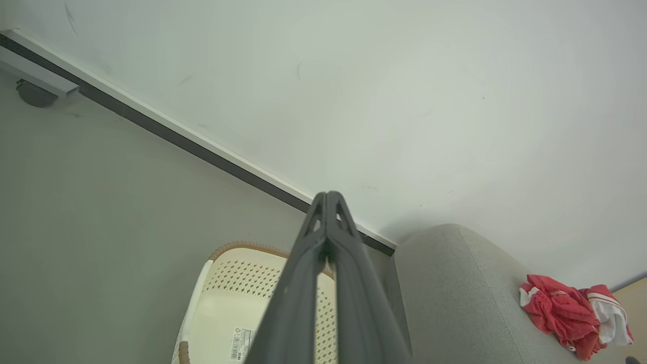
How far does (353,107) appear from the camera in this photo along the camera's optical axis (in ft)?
1.920

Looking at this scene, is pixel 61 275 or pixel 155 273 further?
pixel 155 273

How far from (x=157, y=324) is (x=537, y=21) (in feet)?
3.002

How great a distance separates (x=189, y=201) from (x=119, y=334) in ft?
0.949

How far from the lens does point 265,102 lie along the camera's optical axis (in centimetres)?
57.5

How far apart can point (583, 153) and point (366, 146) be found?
617 mm

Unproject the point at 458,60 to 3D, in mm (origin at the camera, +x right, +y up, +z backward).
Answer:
(290, 291, -523)

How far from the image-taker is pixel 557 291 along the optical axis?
1.649 feet

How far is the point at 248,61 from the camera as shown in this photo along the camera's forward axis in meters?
0.520

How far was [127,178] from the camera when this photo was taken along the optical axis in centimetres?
51.0

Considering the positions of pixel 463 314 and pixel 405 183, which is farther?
pixel 405 183

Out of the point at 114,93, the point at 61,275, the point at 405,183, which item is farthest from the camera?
the point at 405,183

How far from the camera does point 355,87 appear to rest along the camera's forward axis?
55.7cm

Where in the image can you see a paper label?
[242,343]

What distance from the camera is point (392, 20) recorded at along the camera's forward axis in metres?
0.478

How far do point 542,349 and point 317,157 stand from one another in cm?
63.1

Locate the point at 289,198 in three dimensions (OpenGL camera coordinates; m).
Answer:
(-0.109, -0.014, -0.767)

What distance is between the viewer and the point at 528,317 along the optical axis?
1.642ft
